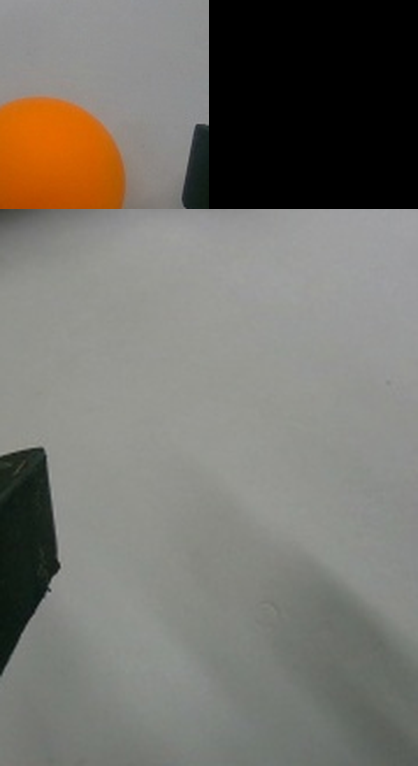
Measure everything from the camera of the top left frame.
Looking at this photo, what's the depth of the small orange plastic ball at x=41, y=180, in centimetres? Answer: 7.5 centimetres
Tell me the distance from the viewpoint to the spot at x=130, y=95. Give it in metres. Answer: 0.141 metres
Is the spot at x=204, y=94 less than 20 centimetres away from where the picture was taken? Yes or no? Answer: Yes
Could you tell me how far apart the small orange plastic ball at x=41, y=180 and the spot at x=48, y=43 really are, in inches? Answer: 3.2 inches
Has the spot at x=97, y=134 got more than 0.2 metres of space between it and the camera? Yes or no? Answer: No
